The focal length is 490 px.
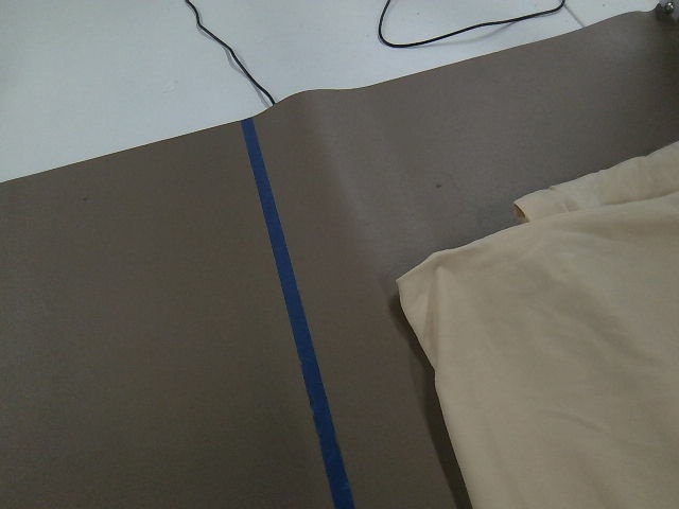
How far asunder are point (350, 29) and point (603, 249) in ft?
1.44

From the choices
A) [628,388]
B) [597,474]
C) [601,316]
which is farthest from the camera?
[601,316]

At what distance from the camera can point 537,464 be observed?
25.5cm

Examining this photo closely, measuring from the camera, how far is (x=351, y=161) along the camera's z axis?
14.53 inches

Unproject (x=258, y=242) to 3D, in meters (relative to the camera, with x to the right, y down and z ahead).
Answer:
(-0.056, -0.010, 0.340)

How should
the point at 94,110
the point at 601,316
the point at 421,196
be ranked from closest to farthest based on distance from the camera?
the point at 601,316 < the point at 421,196 < the point at 94,110

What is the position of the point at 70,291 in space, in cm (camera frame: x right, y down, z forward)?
(-18.2, 2.3, 33.3)

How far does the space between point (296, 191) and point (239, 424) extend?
166 mm

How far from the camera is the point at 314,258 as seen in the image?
0.33 metres

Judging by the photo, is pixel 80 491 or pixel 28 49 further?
pixel 28 49

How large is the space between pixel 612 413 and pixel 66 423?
0.31m

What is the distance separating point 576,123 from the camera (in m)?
0.37

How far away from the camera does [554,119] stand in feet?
1.23

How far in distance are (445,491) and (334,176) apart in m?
0.22

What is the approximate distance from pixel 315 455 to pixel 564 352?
0.15 metres

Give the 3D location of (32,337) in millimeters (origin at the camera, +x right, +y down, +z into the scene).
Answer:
(-199, 52, 318)

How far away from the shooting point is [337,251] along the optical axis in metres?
0.33

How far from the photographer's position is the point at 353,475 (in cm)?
26.0

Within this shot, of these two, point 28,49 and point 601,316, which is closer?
point 601,316

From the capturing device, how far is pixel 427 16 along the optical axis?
61.7cm

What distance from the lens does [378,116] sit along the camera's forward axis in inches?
15.39

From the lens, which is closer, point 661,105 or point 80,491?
point 80,491

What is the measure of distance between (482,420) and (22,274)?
318mm
